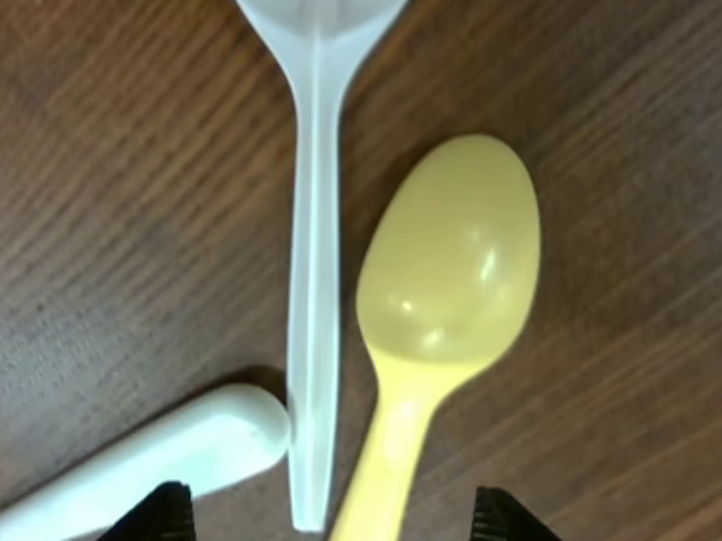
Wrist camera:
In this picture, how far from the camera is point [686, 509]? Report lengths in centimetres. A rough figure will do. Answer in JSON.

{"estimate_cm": 14}

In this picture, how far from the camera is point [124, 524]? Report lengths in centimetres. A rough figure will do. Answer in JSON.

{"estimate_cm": 8}

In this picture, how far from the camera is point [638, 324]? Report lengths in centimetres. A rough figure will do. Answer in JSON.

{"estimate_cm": 13}

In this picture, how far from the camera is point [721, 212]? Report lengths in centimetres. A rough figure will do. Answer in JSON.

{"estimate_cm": 13}

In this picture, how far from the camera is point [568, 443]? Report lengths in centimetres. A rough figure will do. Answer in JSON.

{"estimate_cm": 14}

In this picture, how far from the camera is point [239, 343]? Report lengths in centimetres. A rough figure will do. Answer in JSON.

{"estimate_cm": 14}

